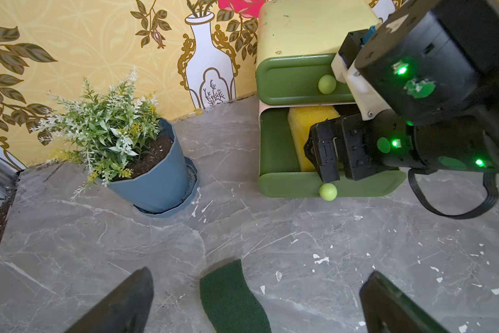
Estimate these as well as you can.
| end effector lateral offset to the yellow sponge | 76 millimeters to the right |
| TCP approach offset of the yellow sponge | 253 millimeters |
